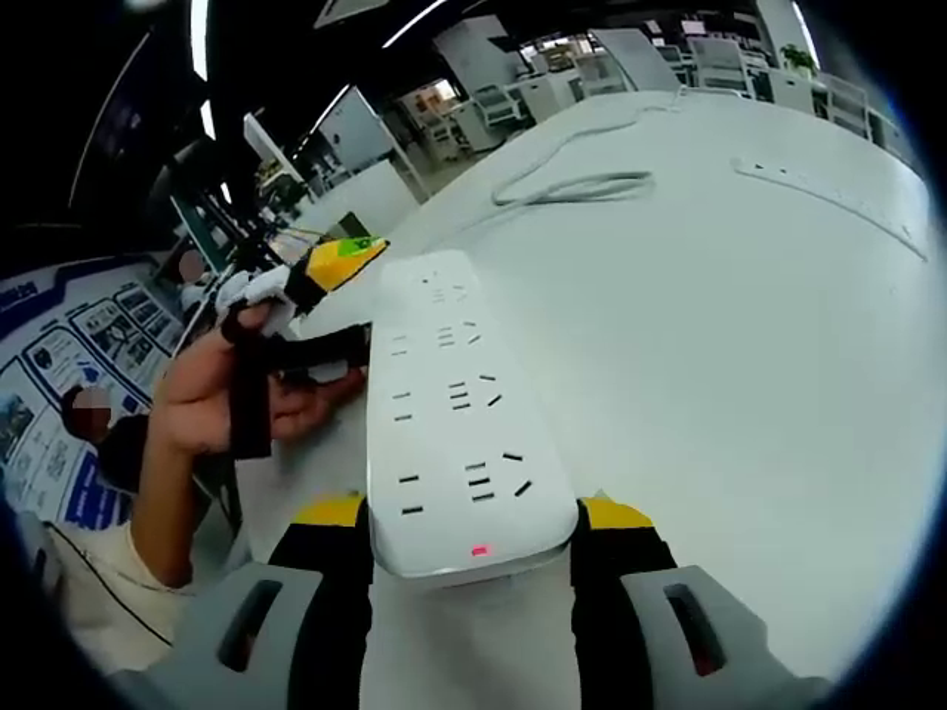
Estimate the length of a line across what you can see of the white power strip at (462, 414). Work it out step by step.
Actual size ~ 7.1 cm
Edge pixels: (369, 435), (534, 399)
Size in pixels = sqrt((534 - 369)**2 + (435 - 399)**2) = 169 px
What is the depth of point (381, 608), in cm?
12.0
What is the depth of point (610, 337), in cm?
16.3
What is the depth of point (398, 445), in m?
0.12
